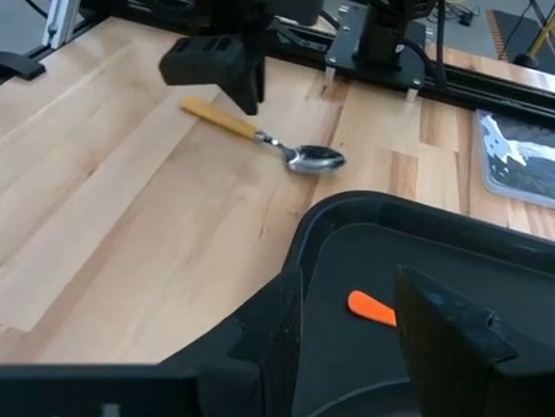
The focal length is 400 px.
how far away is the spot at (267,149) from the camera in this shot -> 15.6 inches.
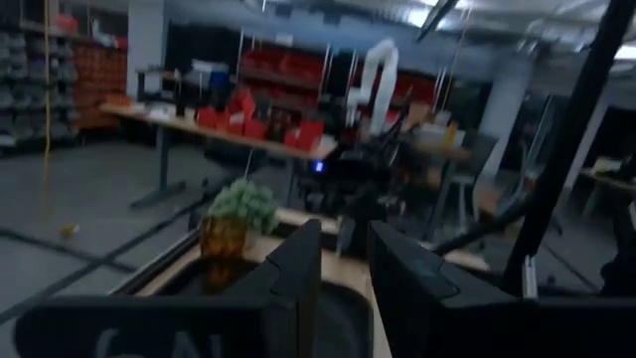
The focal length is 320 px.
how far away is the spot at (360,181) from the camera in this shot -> 24.8 inches.
